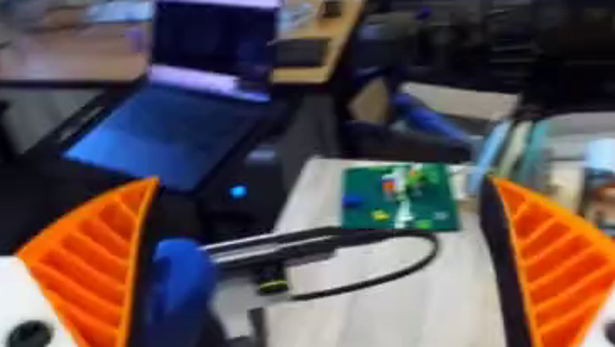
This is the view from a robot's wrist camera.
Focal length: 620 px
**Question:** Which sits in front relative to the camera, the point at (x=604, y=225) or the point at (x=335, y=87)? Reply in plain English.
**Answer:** Going with the point at (x=604, y=225).

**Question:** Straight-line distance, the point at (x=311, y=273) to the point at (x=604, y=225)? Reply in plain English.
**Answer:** Just about 36cm.

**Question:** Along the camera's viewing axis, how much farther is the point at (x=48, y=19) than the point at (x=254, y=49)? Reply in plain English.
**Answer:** Close to 111cm.

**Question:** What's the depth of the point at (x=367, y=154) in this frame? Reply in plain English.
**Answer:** Roughly 125cm.

